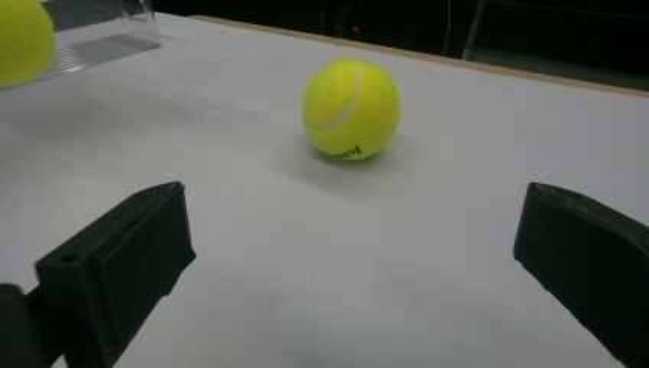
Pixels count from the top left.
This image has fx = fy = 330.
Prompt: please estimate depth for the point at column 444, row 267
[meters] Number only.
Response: 0.167

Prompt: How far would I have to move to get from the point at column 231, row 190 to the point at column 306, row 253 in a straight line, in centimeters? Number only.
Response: 7.0

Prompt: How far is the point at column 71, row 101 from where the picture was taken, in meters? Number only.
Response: 0.305

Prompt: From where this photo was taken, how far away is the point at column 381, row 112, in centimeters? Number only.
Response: 20.3

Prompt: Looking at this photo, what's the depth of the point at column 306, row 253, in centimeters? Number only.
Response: 17.2

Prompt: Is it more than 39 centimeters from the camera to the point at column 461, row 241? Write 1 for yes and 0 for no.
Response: 0

